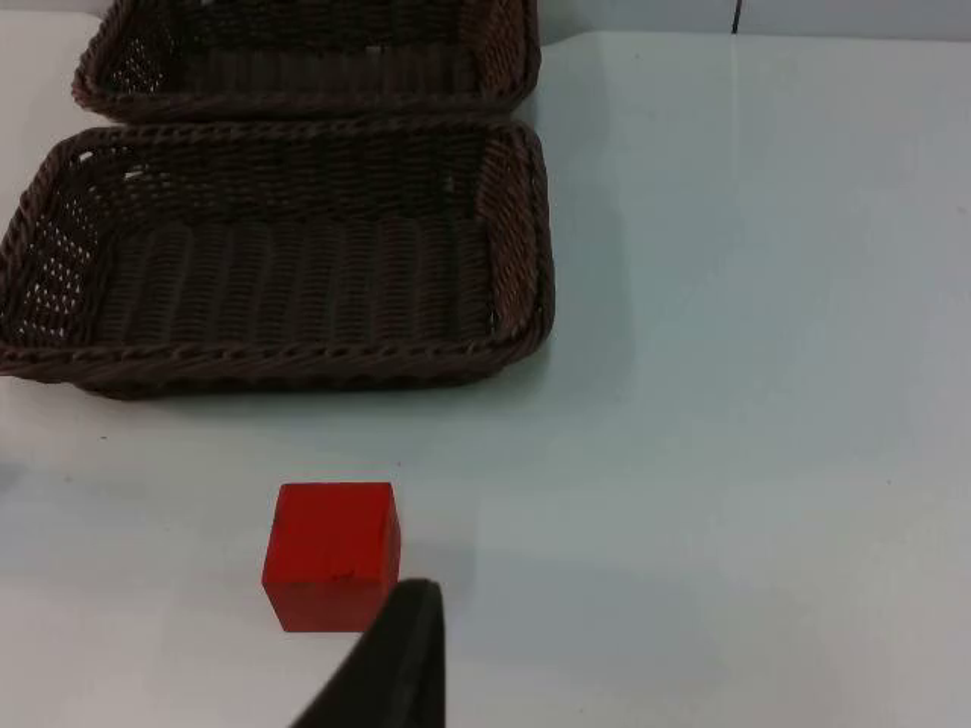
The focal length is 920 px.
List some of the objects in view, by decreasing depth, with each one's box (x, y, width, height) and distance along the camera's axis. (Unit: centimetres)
1. brown wicker basket: [74, 0, 466, 123]; 64.1 cm
2. brown wicker basket: [0, 117, 554, 280]; 54.9 cm
3. red cube: [262, 484, 139, 148]; 38.0 cm

